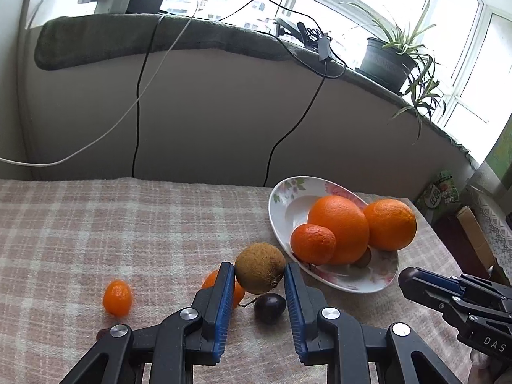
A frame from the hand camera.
In the frame, the potted plant relative to the brown fruit at (260, 264) is on the right.
To place the floral plate at (293, 197) at the potted plant, the robot would have to move it horizontally to the right in the image.
Along the image's vertical axis, the floral plate at (293, 197) is displaced from the brown fruit at (260, 264) in this direction: up.
the on-screen vertical direction for getting the potted plant to the brown fruit at (260, 264) is down
the floral plate at (293, 197) is the destination; in depth from the camera, the brown fruit at (260, 264) goes farther
Along the camera's depth axis, the potted plant relative to the brown fruit at (260, 264) is farther.
